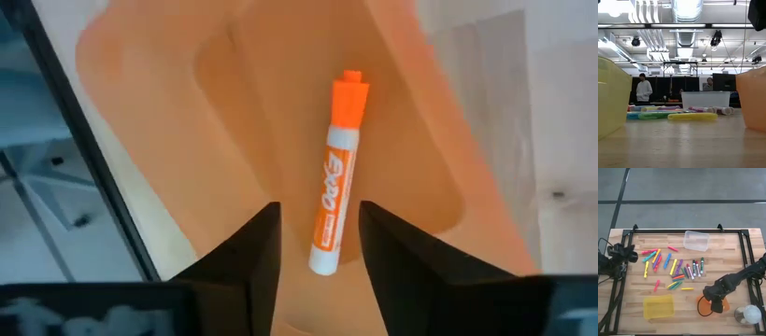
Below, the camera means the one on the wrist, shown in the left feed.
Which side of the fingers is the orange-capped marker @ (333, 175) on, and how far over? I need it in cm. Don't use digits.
one centimetre right
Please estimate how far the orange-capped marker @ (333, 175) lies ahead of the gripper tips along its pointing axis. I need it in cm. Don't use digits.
six centimetres
